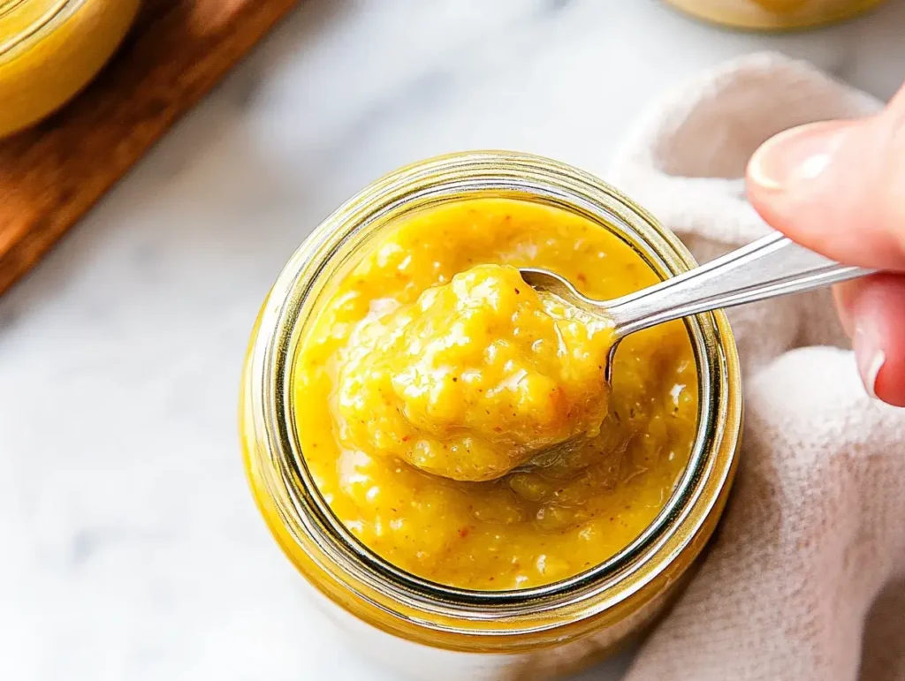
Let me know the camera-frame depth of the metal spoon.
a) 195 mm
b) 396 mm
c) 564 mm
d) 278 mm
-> d
